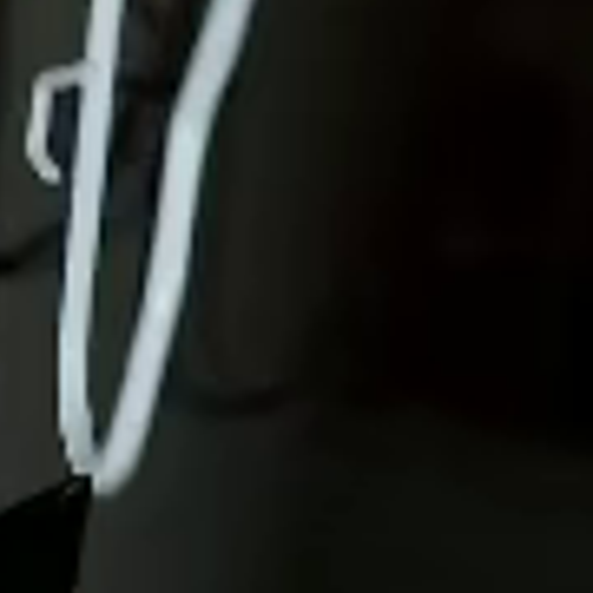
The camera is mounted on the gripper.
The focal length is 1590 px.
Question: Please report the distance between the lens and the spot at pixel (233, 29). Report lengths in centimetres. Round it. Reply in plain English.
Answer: From the viewpoint of this photo, the spot at pixel (233, 29) is 31cm away.

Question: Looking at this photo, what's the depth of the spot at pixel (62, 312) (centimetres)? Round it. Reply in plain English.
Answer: In camera coordinates, the spot at pixel (62, 312) has a depth of 33cm.

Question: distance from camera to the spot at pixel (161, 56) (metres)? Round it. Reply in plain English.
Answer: In this image, the depth of the spot at pixel (161, 56) is roughly 0.32m.

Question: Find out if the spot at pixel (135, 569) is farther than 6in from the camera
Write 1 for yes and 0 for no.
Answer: 1

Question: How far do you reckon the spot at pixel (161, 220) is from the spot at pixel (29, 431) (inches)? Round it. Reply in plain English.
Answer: Between the spot at pixel (161, 220) and the spot at pixel (29, 431), the distance is 2in.

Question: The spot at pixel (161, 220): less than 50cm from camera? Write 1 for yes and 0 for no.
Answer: 1

